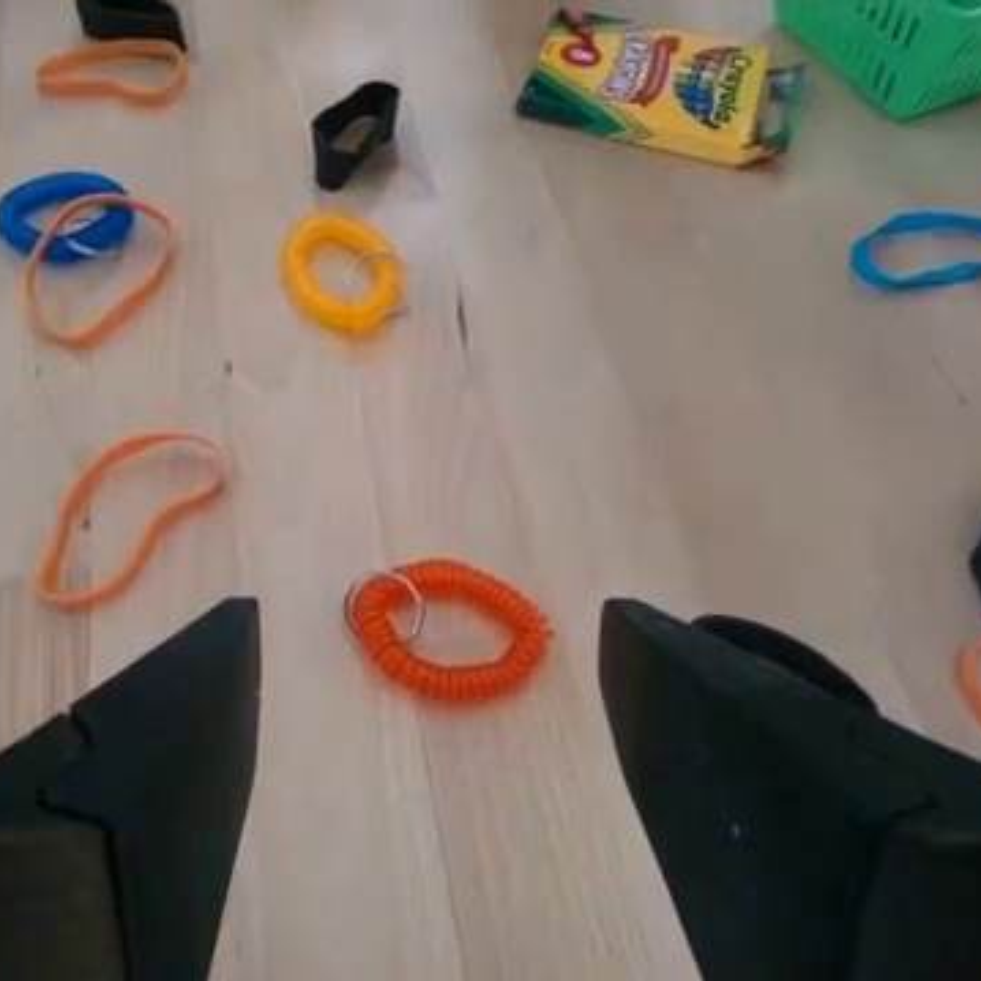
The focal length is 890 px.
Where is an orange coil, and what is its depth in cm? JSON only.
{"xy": [433, 577], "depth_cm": 27.1}
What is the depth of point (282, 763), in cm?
24.9
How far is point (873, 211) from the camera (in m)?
0.355
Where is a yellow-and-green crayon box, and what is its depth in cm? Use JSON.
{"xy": [651, 86], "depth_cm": 38.2}
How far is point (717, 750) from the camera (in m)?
0.081
